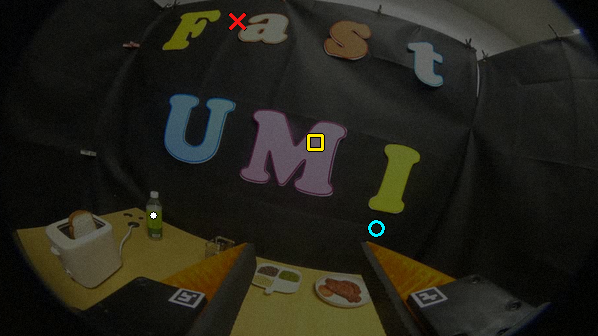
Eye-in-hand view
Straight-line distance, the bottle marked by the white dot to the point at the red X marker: 102.6cm.
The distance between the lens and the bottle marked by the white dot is 63.2cm.
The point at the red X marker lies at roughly 75.9cm from the camera.
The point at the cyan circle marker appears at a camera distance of 76.3cm.
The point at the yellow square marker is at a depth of 75.5cm.
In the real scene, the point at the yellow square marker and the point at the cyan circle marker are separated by 44.5cm, point to point.
